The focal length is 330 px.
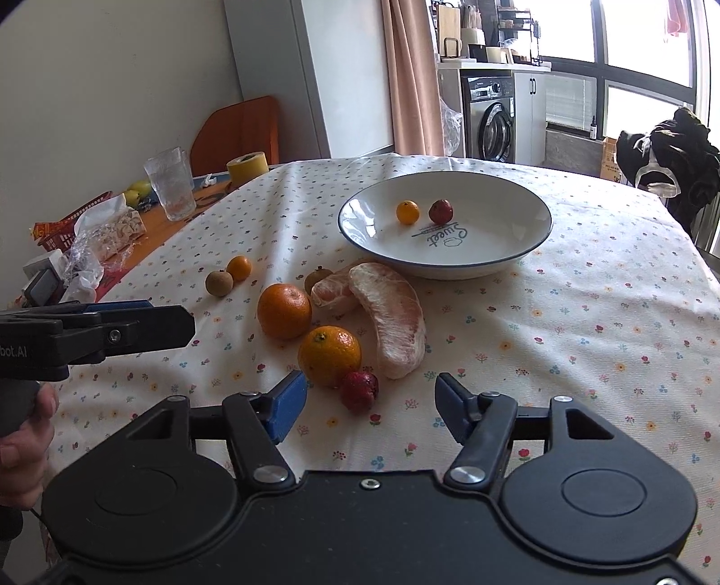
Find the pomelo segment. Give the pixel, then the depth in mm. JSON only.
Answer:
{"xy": [392, 317], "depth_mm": 220}

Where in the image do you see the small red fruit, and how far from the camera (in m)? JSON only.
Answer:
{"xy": [359, 390], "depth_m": 0.185}

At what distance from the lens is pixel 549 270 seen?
0.897 feet

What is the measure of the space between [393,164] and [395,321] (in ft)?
1.249

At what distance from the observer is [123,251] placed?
0.445 meters

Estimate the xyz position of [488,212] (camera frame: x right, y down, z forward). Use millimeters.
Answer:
(129, -93, 343)

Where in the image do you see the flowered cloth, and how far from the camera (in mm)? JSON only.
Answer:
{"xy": [585, 338], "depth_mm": 207}

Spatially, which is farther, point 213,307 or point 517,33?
point 517,33

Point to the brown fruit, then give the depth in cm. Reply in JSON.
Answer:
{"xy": [219, 282], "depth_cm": 30.1}

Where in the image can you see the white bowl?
(518, 252)

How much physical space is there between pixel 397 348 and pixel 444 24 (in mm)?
1791

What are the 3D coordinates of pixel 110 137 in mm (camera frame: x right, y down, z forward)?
(-990, -607, 883)

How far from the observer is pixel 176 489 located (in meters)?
0.046

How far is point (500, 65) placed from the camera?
57.82 inches

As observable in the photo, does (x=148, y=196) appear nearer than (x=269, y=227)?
No

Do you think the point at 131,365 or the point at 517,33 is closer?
the point at 131,365

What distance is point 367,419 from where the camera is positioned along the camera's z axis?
191mm

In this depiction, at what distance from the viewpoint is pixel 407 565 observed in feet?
0.117

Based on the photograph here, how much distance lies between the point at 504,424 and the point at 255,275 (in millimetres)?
300

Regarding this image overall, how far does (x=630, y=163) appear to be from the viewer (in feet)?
2.732

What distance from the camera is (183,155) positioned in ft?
1.623

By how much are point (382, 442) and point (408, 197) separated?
28.5 cm
